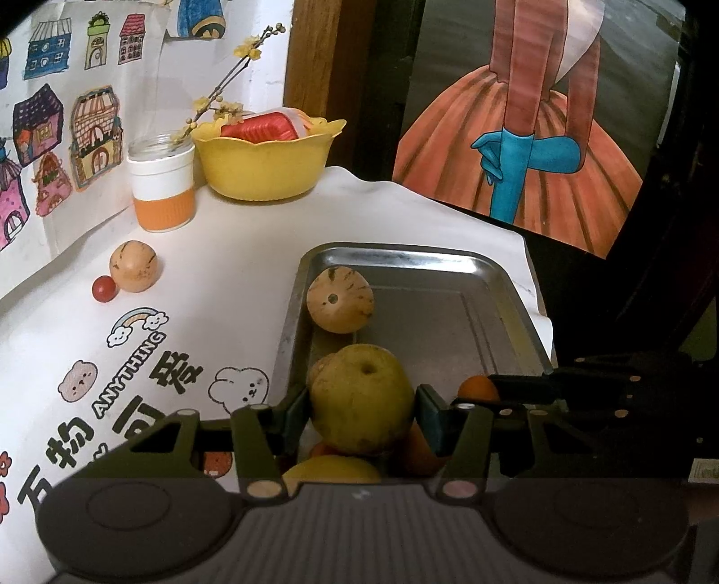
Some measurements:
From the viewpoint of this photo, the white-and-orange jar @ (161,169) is 28.4 cm away.
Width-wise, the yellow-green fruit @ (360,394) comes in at 4.4 cm.
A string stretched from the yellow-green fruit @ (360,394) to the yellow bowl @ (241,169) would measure 32.9 cm.
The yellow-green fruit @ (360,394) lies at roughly 12.8 cm from the camera.
